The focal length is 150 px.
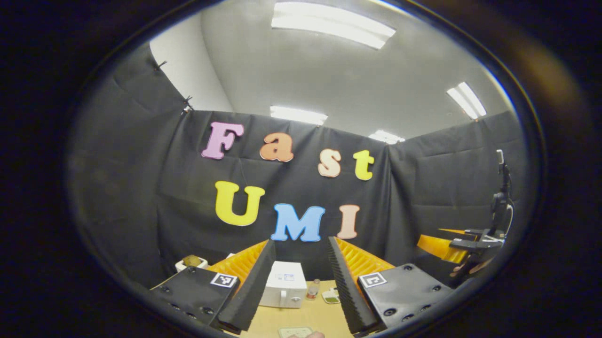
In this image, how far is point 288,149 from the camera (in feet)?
3.806

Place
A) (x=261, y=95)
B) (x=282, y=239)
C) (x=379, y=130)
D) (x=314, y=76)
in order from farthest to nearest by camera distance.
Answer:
1. (x=379, y=130)
2. (x=261, y=95)
3. (x=314, y=76)
4. (x=282, y=239)

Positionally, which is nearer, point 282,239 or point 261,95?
point 282,239

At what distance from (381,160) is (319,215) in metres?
0.838

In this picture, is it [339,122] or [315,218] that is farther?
[339,122]

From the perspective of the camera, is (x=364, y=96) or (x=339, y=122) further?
(x=339, y=122)

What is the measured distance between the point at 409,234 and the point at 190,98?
245.8cm

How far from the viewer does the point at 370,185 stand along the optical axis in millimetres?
1204

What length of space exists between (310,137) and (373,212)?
90.0cm

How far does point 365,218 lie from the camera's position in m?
1.097

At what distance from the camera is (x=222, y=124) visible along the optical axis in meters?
1.084

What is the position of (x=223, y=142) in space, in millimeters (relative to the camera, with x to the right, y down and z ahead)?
(-604, -258, 1047)

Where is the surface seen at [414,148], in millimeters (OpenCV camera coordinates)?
(1023, -236, 1066)

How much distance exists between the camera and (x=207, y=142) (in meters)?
1.010

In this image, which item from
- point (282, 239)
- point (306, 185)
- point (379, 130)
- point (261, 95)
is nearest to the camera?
point (282, 239)

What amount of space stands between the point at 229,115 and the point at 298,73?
6.115 feet

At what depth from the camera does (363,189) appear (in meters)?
1.180

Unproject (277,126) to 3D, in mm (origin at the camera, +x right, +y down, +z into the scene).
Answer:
(-195, -431, 1203)

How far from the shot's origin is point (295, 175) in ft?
3.665

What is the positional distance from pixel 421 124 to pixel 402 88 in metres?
1.328

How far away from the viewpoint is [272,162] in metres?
1.106

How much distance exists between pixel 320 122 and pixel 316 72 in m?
1.515

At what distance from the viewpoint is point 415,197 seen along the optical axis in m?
0.893
